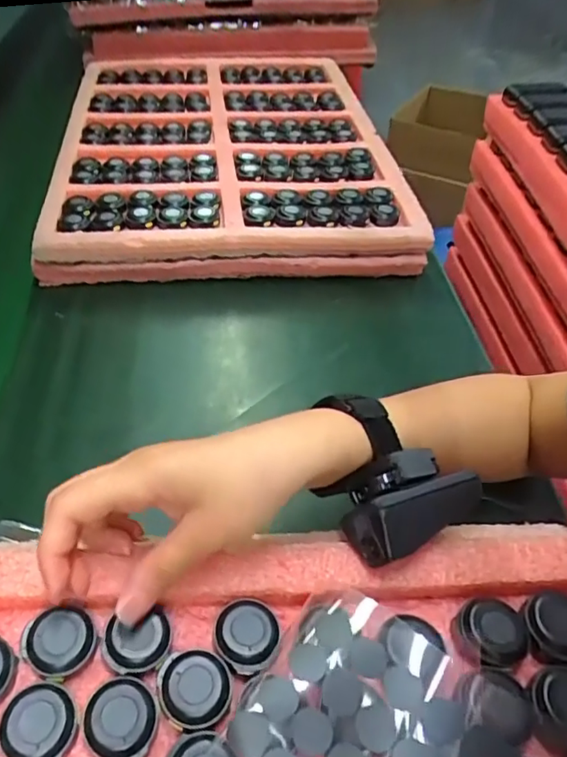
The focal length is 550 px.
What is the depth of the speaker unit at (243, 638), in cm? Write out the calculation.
Endpoints: (247, 599), (247, 678)
Physical span ≈ 3.4 cm
Apparent span = 678 - 599 = 79 px
Depth = focal length × physical span / apparent span = 550 × 3.4 / 79 = 23.7 cm
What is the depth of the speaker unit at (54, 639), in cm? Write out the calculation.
Endpoints: (21, 643), (97, 643)
Physical span ≈ 3.3 cm
Apparent span = 97 - 21 = 76 px
Depth = focal length × physical span / apparent span = 550 × 3.3 / 76 = 23.9 cm
